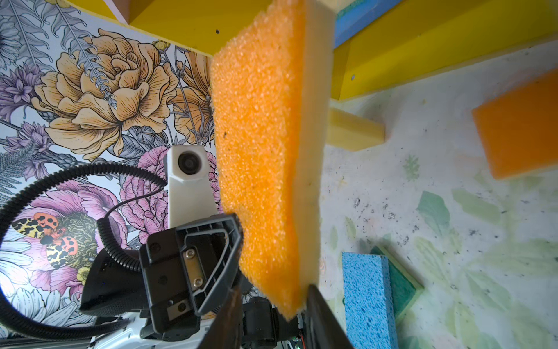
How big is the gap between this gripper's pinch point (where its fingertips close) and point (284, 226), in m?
0.04

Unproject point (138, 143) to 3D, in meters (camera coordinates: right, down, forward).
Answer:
(-0.404, -0.115, 0.585)

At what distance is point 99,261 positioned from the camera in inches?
7.53

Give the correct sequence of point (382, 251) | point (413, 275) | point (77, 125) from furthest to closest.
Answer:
point (77, 125) → point (382, 251) → point (413, 275)

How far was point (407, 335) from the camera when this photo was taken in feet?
0.81

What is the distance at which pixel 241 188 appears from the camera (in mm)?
101

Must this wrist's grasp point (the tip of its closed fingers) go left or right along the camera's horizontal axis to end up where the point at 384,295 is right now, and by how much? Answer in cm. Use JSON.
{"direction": "right", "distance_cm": 14.2}

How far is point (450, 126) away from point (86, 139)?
796mm

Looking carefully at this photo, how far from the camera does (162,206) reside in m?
0.63

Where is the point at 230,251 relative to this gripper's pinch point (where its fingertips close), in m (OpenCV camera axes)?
(-0.026, -0.012, 0.027)

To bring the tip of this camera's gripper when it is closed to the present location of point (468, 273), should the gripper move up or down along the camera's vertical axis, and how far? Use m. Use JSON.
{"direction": "down", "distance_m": 0.033}

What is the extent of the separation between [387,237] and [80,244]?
79.2cm

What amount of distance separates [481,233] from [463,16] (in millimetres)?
225

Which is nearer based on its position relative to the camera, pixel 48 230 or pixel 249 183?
pixel 249 183

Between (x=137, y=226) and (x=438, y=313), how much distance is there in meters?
0.73

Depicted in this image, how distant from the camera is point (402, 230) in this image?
0.27 metres

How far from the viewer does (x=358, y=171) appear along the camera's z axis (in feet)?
1.17

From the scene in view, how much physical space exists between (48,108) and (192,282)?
692 mm

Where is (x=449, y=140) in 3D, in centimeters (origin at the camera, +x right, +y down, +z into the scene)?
(20.6, -4.9, 22.9)

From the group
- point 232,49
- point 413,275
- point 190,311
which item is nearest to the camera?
point 232,49

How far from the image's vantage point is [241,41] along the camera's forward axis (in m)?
0.08

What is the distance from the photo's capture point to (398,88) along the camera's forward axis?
0.985 ft

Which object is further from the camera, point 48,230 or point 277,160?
point 48,230

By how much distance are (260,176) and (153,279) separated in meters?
0.13

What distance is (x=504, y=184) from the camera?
7.19 inches

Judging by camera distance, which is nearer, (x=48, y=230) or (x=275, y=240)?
(x=275, y=240)

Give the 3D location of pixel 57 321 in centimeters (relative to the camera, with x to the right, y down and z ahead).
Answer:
(-64.1, 37.8, 57.6)
